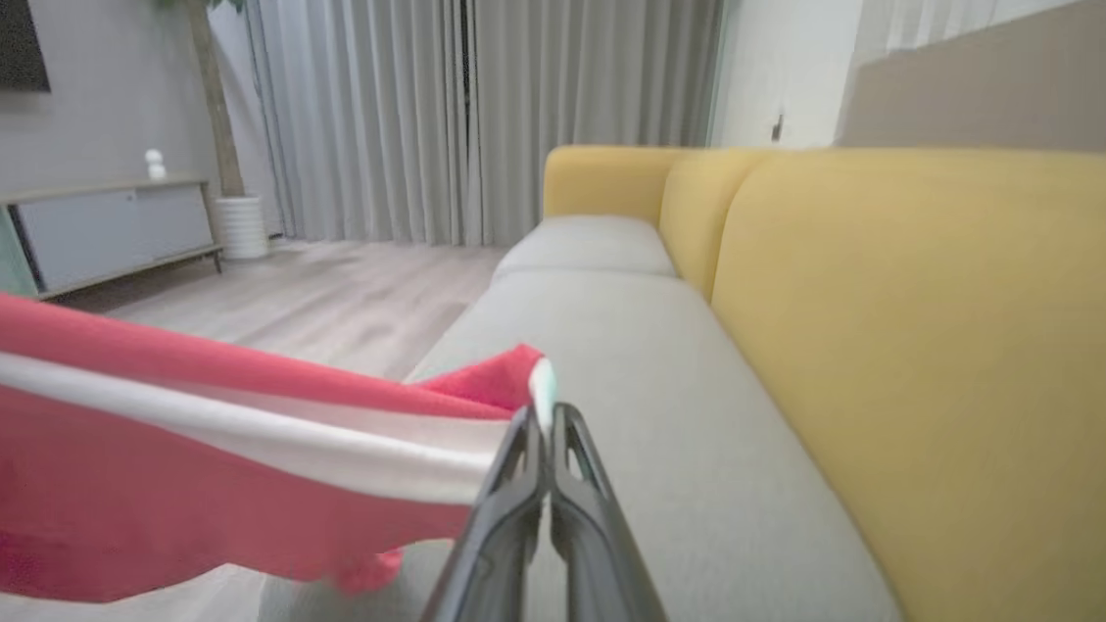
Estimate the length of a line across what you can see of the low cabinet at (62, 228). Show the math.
Real size: about 35.9 cm
Edge pixels: (58, 191), (71, 290)
Size in pixels = sqrt((71 - 58)^2 + (290 - 191)^2) = 100 px
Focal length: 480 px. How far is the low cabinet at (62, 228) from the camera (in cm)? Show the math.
Depth = focal length * real size / size in pixels = 480 * 35.9 / 100 = 172.3 cm
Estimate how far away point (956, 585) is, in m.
0.370
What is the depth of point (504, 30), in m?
2.839
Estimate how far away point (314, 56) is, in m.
2.980
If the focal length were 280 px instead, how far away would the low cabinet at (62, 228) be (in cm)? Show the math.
Depth = focal length * real size / size in pixels = 280 * 35.9 / 100 = 100.5 cm
